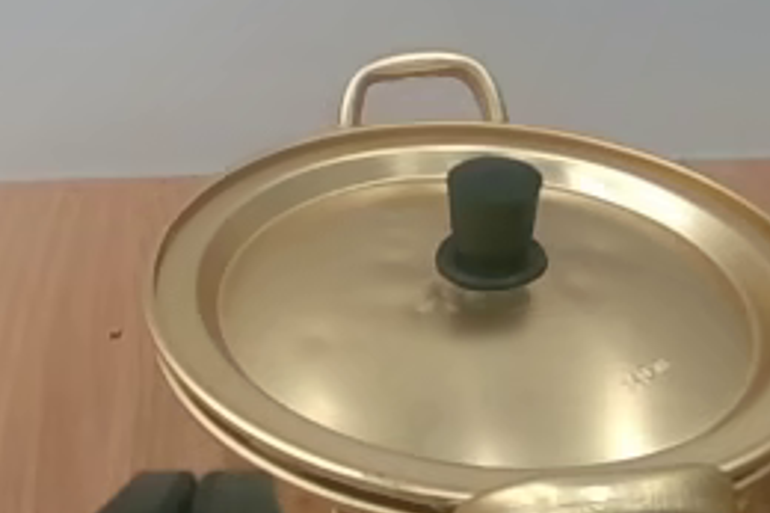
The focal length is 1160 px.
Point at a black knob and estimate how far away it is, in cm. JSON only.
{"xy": [490, 217], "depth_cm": 27.4}
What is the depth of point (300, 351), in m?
0.27
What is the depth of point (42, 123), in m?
0.47
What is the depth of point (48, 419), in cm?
35.7
